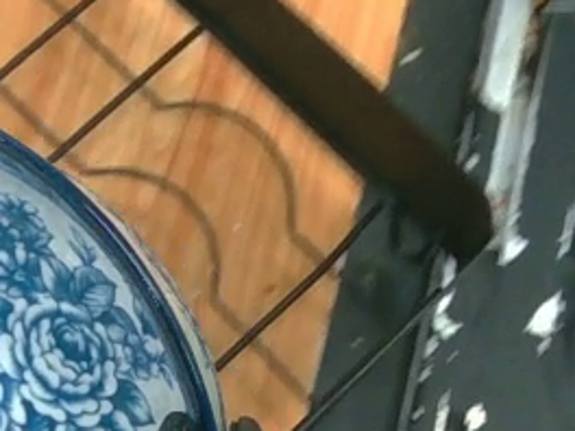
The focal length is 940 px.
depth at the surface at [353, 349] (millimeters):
325
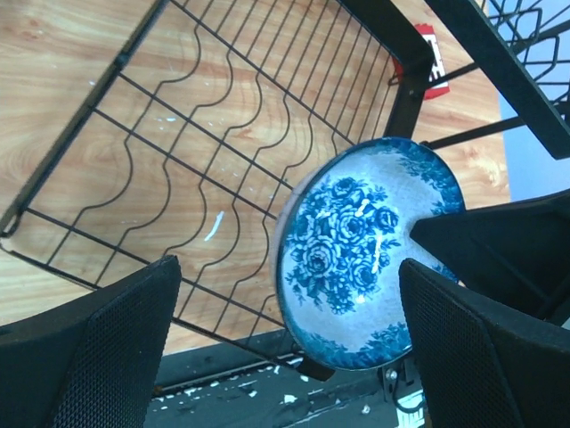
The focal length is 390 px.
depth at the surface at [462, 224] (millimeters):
204
